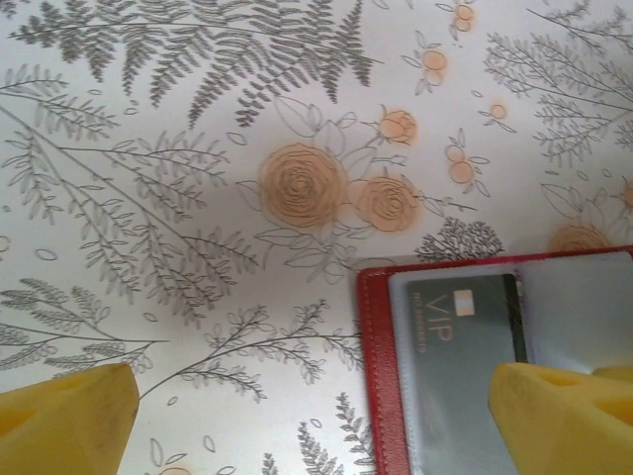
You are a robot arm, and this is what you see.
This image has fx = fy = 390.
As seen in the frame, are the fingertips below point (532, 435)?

No.

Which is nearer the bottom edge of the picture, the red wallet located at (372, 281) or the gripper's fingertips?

The gripper's fingertips are closer to the bottom edge than the red wallet located at (372, 281).

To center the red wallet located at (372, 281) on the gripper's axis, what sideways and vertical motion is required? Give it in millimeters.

The gripper should go 21 millimeters to the right and 20 millimeters down.

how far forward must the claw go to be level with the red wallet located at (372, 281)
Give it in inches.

Around 3.0 inches to go.

